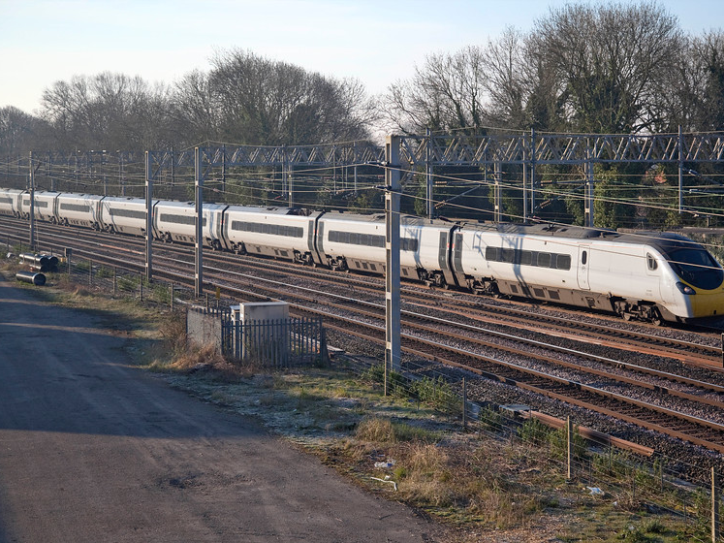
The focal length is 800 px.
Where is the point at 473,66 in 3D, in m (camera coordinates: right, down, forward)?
(8.00, -14.72, 57.08)

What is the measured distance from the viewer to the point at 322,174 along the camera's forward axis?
2359 inches

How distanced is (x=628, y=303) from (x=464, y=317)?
16.5ft

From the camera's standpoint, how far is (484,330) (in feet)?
75.7

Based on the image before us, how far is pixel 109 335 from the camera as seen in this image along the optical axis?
2419 cm

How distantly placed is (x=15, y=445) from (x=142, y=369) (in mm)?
6518

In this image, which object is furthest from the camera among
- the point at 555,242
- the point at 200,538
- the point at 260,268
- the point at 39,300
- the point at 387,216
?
the point at 260,268

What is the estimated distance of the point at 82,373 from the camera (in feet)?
62.0

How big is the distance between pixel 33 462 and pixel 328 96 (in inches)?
2425

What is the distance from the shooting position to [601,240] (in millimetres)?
24096

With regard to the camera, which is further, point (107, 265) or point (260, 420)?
point (107, 265)

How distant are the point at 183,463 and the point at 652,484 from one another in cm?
669

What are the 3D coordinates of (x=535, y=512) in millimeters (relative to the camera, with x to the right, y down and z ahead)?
(2141, 2972, 9809)

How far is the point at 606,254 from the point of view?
2363 centimetres

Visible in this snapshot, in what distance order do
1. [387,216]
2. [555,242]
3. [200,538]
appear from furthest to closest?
[555,242]
[387,216]
[200,538]

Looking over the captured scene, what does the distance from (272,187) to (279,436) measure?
162ft

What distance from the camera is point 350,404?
15250 millimetres

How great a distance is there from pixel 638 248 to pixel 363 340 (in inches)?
326

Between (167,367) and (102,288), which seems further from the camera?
(102,288)

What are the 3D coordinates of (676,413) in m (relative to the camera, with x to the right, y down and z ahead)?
(5.77, 2.60, 14.56)

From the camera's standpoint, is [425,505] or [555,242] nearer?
[425,505]

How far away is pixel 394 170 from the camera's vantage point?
17358 millimetres

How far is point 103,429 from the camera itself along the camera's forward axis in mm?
13813
